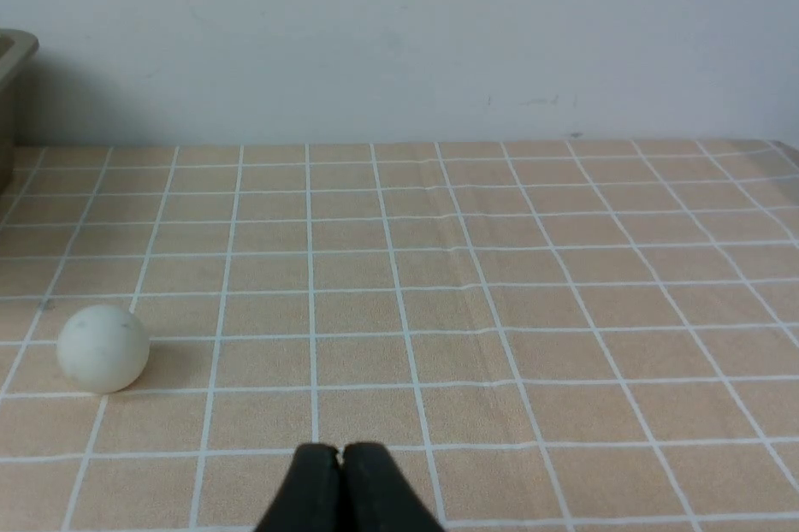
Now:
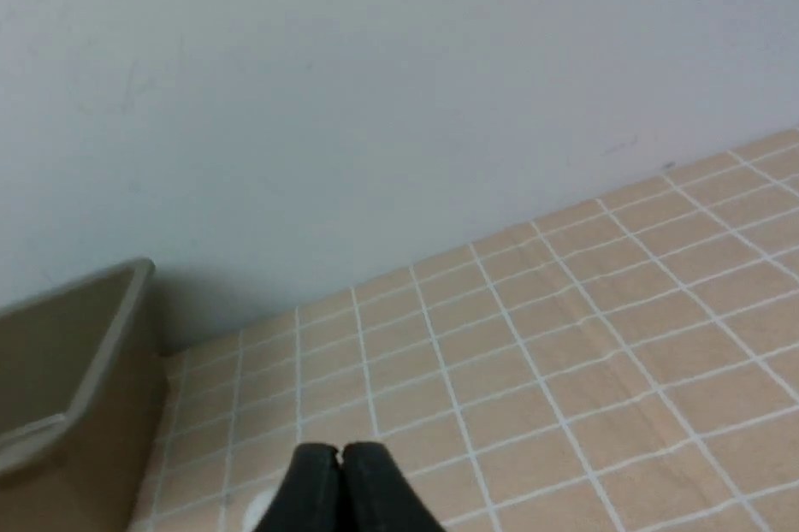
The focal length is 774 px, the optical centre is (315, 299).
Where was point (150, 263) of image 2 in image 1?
[34, 41]
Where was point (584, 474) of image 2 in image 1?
[410, 383]
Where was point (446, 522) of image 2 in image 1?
[265, 389]
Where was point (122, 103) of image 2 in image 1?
out of view
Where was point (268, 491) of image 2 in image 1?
[93, 311]
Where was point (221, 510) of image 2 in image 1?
[37, 313]
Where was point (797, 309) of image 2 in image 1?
[643, 298]
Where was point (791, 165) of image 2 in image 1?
[680, 174]
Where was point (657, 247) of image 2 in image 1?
[541, 205]
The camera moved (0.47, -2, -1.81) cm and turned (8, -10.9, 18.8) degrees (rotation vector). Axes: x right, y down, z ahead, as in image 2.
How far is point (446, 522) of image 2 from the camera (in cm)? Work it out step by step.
Match in image 1: (265, 389)
Lens distortion: small
Corrected for the turn = (265, 389) rotated by (-8, 10.9, -18.8) degrees = (462, 488)
Disparity in y = 488 - 522 = -34 px
Pixels from centre = 488 - 299 = 189 px
Depth = (focal length × move down - pixels from centre × move ahead) / disparity = (774 × (-2) - 189 × (-1.81)) / (-34) = (-1548 - (-342.09)) / (-34) = -1205.91 / (-34) = 35.5 cm
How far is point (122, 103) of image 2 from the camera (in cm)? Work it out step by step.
Match in image 1: out of view, so can't triangulate
Depth by eye ≈ 54.8 cm
